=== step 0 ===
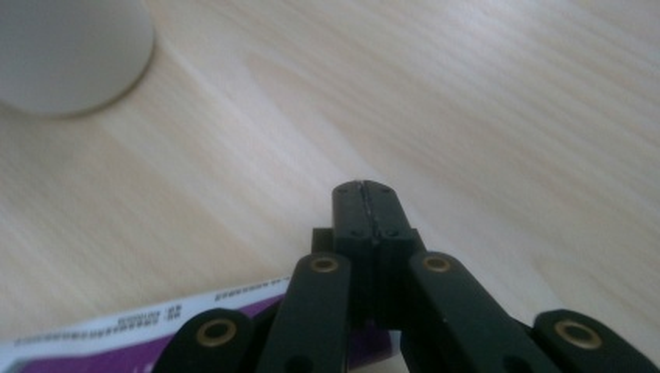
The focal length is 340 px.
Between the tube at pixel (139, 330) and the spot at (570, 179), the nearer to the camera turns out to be the tube at pixel (139, 330).
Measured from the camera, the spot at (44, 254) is 5.1 in away.
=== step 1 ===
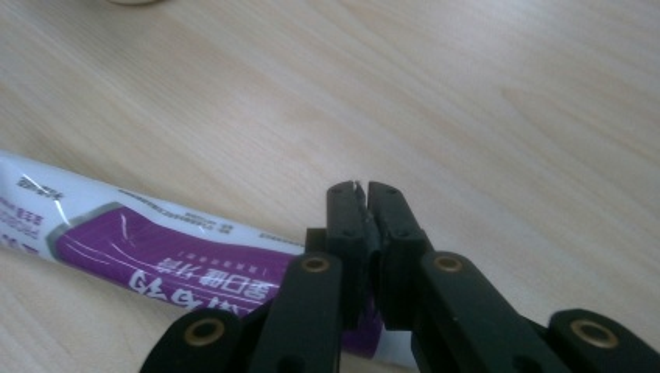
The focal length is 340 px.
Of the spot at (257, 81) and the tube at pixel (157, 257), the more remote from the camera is the spot at (257, 81).
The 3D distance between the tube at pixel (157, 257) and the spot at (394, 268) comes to 3.6 in.
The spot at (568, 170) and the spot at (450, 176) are 2.0 in apart.
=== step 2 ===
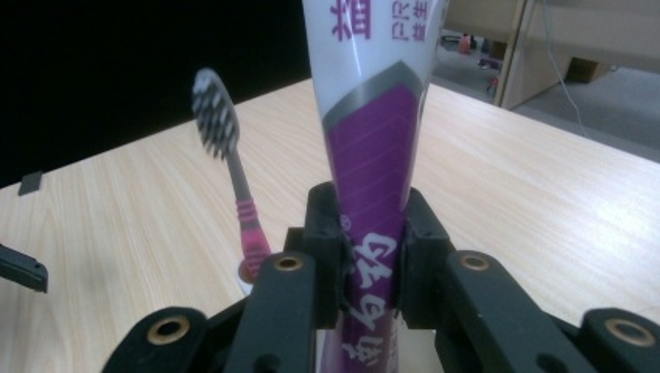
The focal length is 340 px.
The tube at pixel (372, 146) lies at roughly 2.6 in from the camera.
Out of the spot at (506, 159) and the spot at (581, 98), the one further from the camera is the spot at (581, 98).
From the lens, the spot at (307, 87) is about 21.7 in away.
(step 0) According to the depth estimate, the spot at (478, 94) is 6.1 in from the camera.
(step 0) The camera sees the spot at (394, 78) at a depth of 6.2 in.
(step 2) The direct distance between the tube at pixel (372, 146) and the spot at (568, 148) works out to 15.9 in.
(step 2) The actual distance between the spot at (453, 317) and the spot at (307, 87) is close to 20.6 in.
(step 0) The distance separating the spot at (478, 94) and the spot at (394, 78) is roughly 1.5 in.
